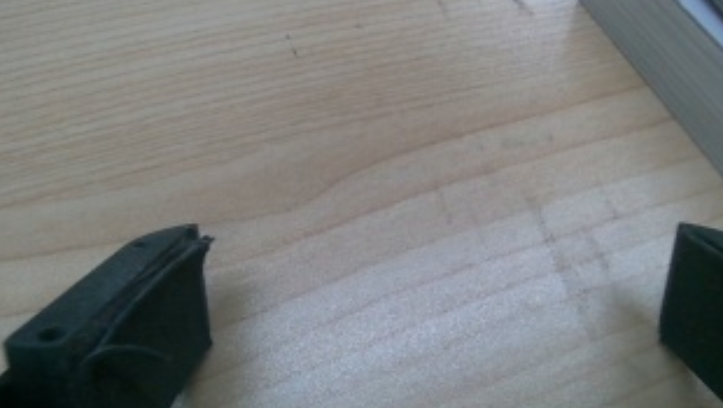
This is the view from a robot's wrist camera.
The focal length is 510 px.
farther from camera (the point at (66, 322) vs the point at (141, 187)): the point at (141, 187)
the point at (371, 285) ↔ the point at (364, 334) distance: 10 mm
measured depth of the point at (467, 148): 118 mm
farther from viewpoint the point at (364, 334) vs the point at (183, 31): the point at (183, 31)
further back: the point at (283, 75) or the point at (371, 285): the point at (283, 75)
